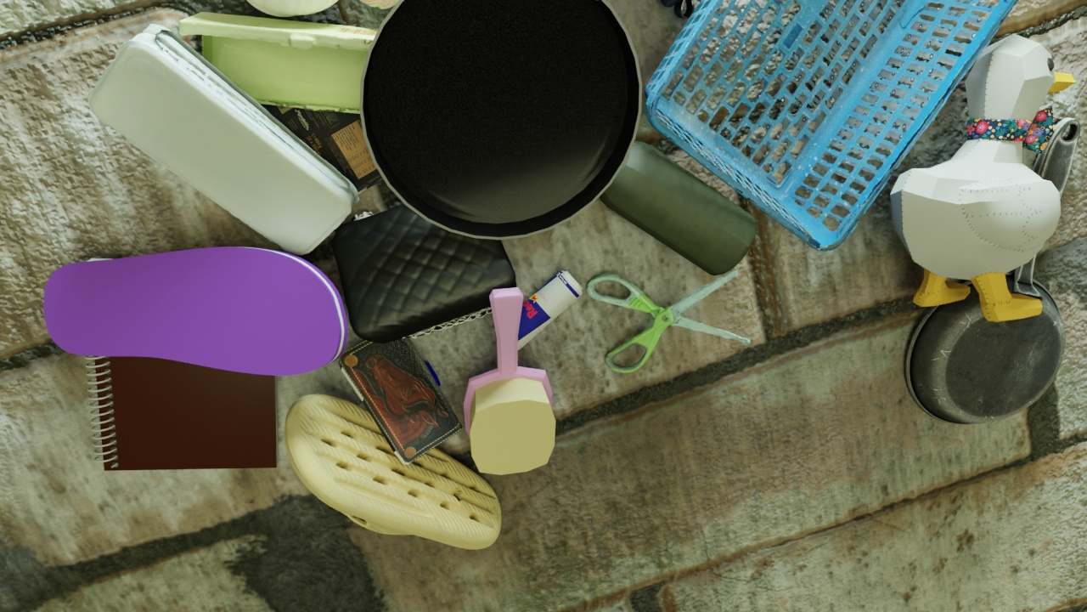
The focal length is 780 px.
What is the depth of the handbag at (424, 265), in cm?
74.0
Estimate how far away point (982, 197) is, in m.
0.688
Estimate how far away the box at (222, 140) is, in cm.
63.3
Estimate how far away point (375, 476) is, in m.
0.729
